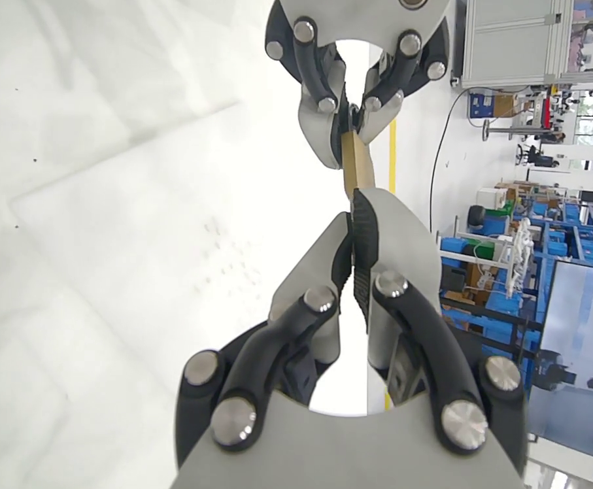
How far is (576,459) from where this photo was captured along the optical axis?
8.218 feet

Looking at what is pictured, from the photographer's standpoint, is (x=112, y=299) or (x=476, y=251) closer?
(x=112, y=299)

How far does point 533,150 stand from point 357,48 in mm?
7632

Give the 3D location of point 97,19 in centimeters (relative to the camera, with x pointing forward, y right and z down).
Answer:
(21.1, -14.2, -15.8)

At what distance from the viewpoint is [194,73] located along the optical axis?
0.270 m

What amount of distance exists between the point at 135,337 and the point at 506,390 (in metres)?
0.297

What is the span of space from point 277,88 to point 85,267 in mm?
252

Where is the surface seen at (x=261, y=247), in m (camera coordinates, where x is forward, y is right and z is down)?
(0.375, -0.037, 0.002)

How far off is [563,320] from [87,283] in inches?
97.88

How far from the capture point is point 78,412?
27.4 cm

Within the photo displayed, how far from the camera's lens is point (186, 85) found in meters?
0.267

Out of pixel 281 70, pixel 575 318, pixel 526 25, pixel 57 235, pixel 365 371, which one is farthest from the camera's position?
pixel 526 25

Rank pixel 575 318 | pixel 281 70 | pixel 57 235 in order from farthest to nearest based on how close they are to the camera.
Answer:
pixel 575 318
pixel 281 70
pixel 57 235

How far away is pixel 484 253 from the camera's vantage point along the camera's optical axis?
3107 millimetres

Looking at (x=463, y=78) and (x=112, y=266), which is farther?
(x=463, y=78)

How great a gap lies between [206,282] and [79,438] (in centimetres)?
16.3

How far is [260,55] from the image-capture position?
311 millimetres

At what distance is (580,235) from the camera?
438.8cm

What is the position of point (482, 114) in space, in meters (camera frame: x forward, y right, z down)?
(3.028, 2.066, -1.431)

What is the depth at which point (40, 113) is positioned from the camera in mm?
207

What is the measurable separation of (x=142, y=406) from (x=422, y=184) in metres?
2.567

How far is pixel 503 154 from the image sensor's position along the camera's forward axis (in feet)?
16.972

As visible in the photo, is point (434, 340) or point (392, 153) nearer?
point (434, 340)
